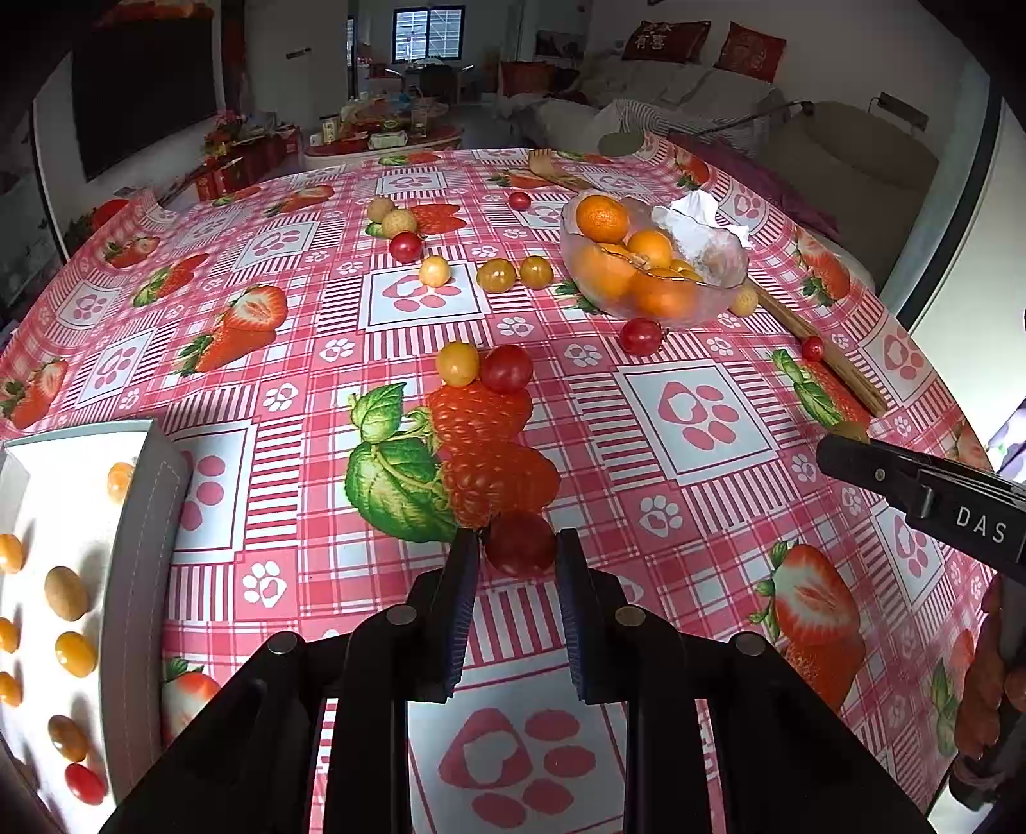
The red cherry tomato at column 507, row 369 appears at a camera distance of 17.1 centimeters.
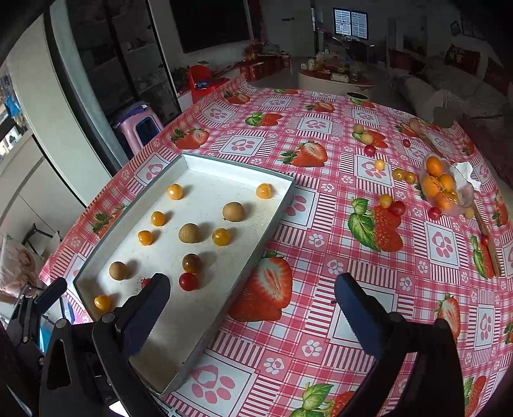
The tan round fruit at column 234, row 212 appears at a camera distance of 24.0 centimeters.
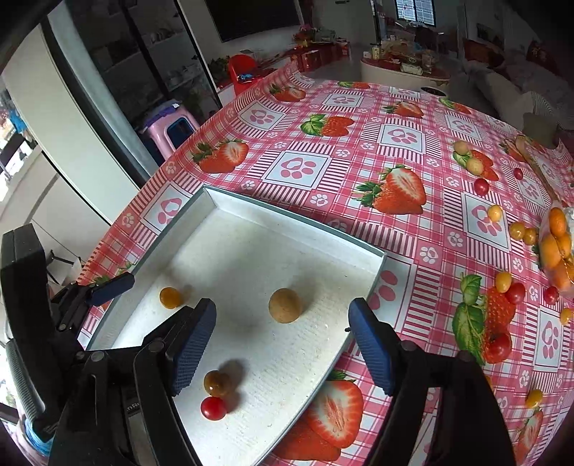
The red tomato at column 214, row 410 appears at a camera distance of 12.6 centimeters.
